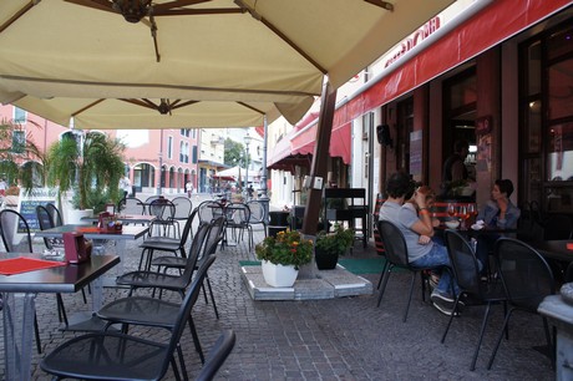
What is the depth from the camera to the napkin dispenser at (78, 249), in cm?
206.0
